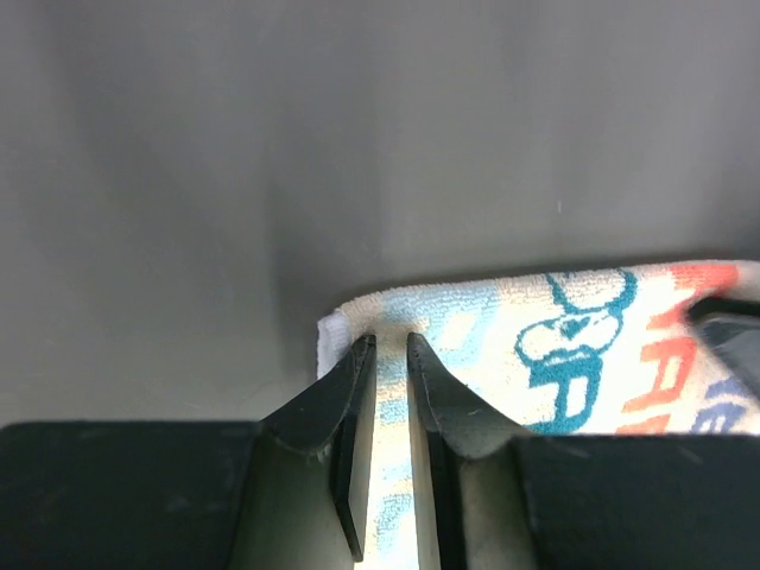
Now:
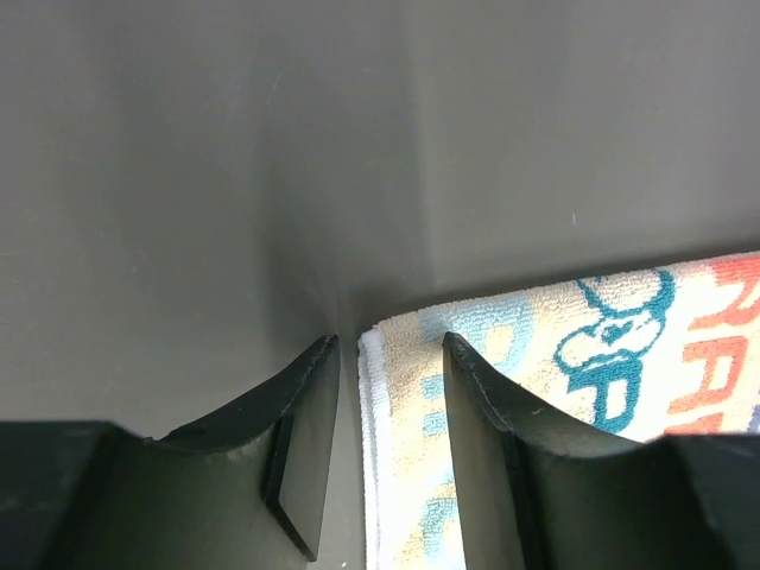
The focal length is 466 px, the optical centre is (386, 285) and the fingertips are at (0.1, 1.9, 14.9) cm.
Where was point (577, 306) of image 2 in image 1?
[543, 302]
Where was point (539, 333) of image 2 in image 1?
[501, 323]
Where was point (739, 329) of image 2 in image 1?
[689, 331]
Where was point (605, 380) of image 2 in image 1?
[566, 377]
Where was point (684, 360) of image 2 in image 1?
[641, 360]
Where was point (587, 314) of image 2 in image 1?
[551, 309]
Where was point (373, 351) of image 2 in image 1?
[334, 335]
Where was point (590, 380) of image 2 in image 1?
[553, 376]
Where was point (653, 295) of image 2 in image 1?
[616, 295]
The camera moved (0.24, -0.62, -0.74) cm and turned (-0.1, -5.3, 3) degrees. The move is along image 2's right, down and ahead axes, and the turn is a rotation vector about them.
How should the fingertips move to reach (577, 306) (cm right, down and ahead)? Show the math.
In image 1: (543, 302)
Lens distortion: small
With the camera's turn undone = (543, 302) rotated by (0.1, 5.3, -3) degrees = (593, 292)
Parallax in x = 593 − 577 = 16 px
Pixels from centre = 593 − 386 = 207 px
Depth = (focal length × move right − pixels from centre × move ahead) / parallax = (466 × 0.24 − 207 × (-0.74)) / 16 = (111.84 − (-153.18)) / 16 = 265.02 / 16 = 16.6 cm
Right of the camera = (x − centre x) × depth / focal length = (577 − 386) × 16.6 / 466 = 6.8 cm
Down from the camera = (y − centre y) × depth / focal length = (306 − 285) × 16.6 / 466 = 0.7 cm
From the fingertips = (right, down, depth) − fingertips = (6.8, 0.7, 16.6) − (0.1, 1.9, 14.9) = (6.7, -1.2, 1.7) cm
Between the fingers? no
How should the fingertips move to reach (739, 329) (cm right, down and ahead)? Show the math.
In image 1: (689, 331)
Lens distortion: small
With the camera's turn undone = (689, 331) rotated by (0.1, 5.3, -3) degrees = (757, 315)
Parallax in x = 757 − 739 = 18 px
Pixels from centre = 757 − 386 = 371 px
Depth = (focal length × move right − pixels from centre × move ahead) / parallax = (466 × 0.24 − 371 × (-0.74)) / 18 = (111.84 − (-274.54)) / 18 = 386.38 / 18 = 21.5 cm
Right of the camera ≈ 16.6 cm
Down from the camera ≈ 2.1 cm
From the fingertips = (right, down, depth) − fingertips = (16.6, 2.1, 21.5) − (0.1, 1.9, 14.9) = (16.5, 0.2, 6.6) cm
Between the fingers? no
